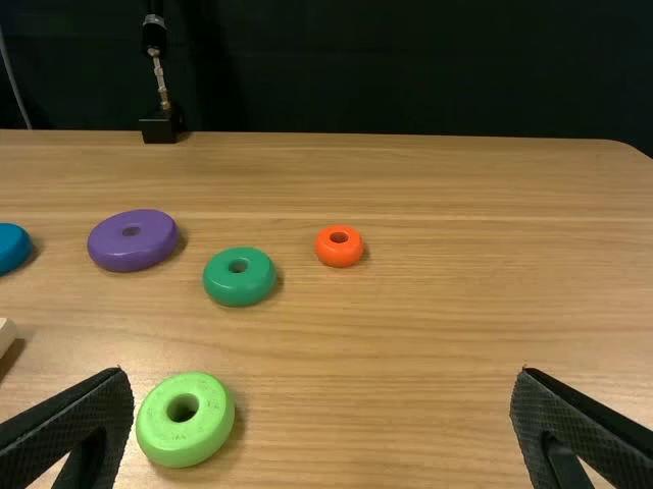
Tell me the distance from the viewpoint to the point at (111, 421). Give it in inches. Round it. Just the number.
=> 3
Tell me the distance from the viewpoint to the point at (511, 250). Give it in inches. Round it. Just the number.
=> 15
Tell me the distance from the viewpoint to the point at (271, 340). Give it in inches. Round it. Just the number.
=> 11
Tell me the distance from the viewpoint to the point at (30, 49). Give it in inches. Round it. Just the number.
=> 26
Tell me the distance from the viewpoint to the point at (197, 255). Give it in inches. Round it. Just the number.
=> 14
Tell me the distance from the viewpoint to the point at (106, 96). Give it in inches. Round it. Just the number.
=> 28
